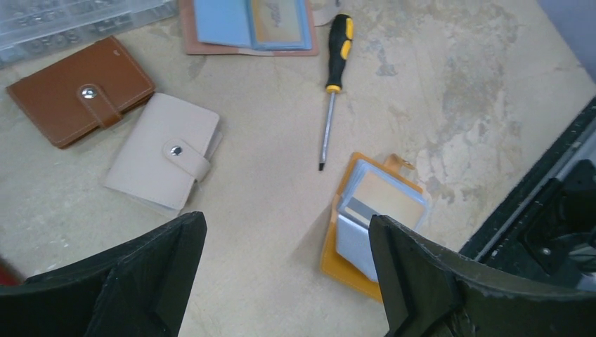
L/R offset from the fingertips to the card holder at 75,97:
202 mm left.
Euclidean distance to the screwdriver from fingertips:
302 mm.
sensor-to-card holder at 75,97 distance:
277 mm.
